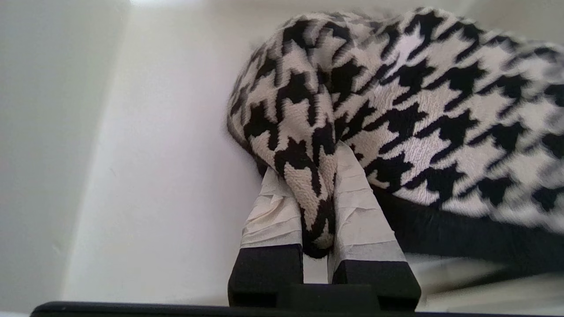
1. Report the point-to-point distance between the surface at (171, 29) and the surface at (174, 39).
2.6 cm.
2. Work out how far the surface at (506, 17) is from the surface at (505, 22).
1.0 cm.
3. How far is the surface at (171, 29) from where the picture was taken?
47.6 cm.
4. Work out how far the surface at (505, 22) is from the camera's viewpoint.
62.0 cm.
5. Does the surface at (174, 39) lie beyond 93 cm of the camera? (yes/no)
No.
